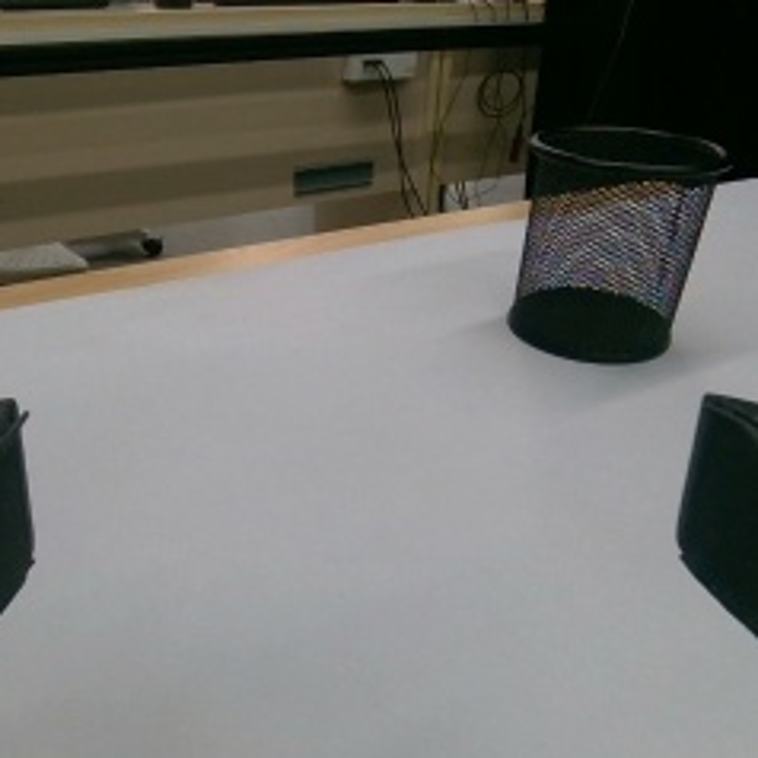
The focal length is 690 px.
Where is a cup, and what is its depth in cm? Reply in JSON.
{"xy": [625, 179], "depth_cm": 29.9}
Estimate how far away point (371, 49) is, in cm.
119.0
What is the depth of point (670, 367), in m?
0.34
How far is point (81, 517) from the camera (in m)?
0.25
